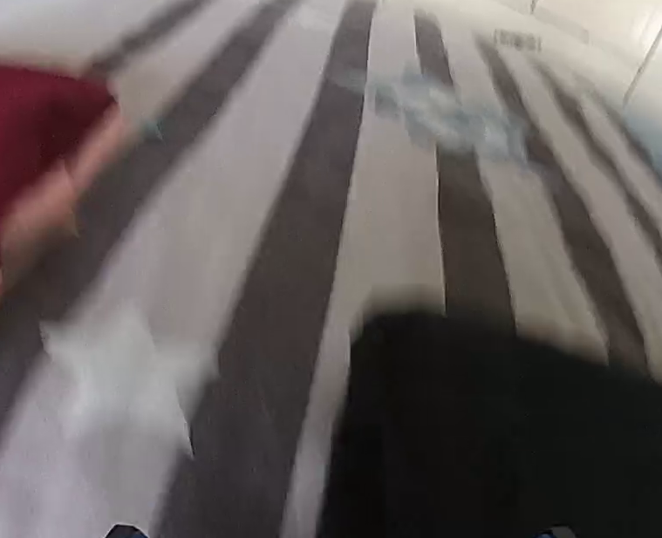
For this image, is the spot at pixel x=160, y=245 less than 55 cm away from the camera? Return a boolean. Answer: True
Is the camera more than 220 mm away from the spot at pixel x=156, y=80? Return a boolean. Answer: True
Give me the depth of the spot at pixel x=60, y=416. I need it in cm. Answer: Approx. 19.0 cm
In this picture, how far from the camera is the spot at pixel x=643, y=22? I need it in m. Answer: Approx. 1.290 m
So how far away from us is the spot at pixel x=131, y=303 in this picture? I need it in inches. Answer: Approx. 9.7 in
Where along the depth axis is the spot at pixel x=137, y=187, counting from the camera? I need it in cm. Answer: Approx. 32.1 cm
